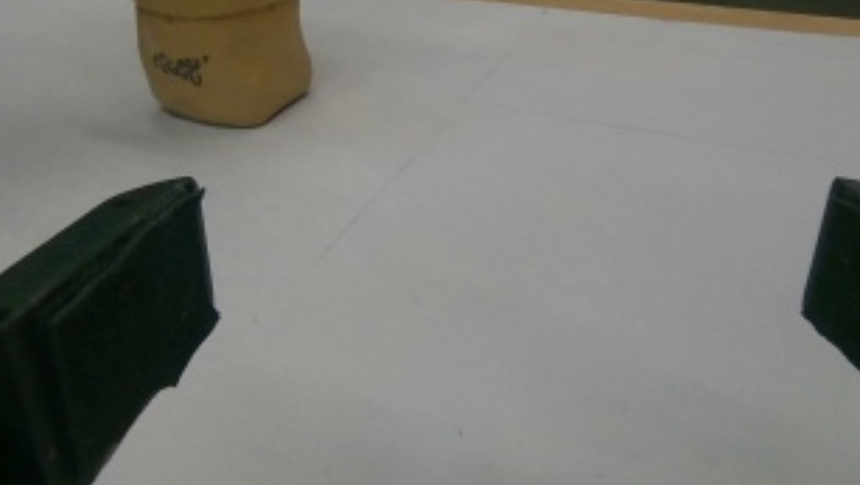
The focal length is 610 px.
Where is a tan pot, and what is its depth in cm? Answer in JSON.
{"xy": [222, 51], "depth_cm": 28.1}
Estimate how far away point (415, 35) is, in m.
0.399
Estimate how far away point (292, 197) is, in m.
0.254
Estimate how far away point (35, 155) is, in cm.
29.3
